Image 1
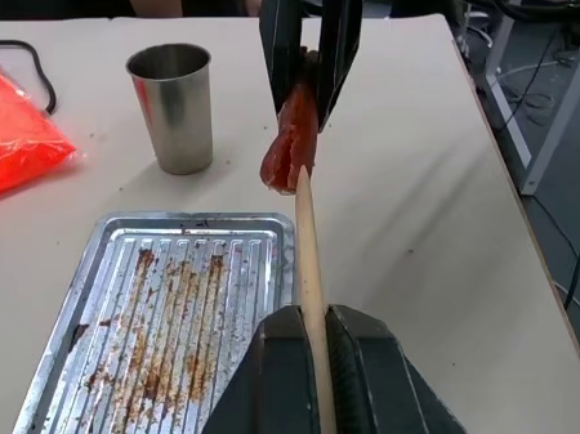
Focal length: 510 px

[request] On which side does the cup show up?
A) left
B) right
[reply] A) left
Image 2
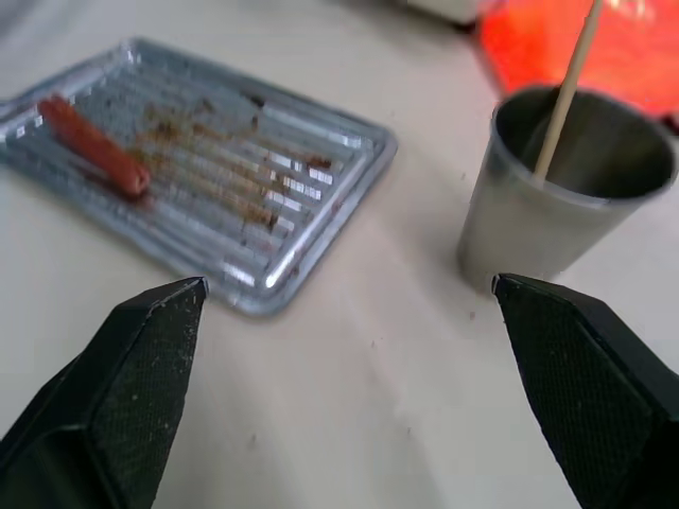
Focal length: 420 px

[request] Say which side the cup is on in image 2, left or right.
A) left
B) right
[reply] B) right
